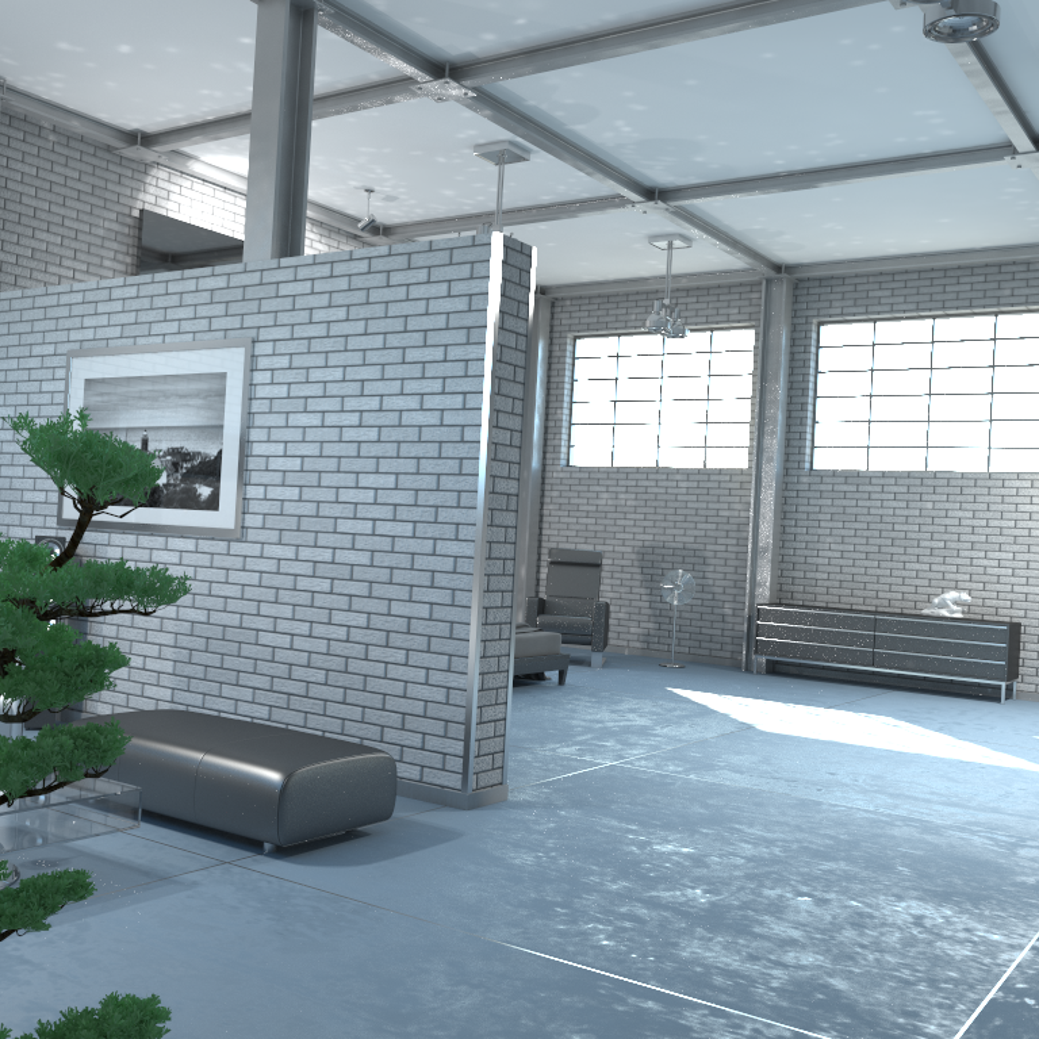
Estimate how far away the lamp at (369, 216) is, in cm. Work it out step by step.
Opposite edges: (372, 188), (365, 233)
Actual span ≈ 38.0 cm
Apparent span = √((372 − 365)² + (233 − 188)²) = 46 px
Focal length ≈ 1200 px
Depth = focal length × actual span / apparent span = 1200 × 38.0 / 46 = 991.3 cm
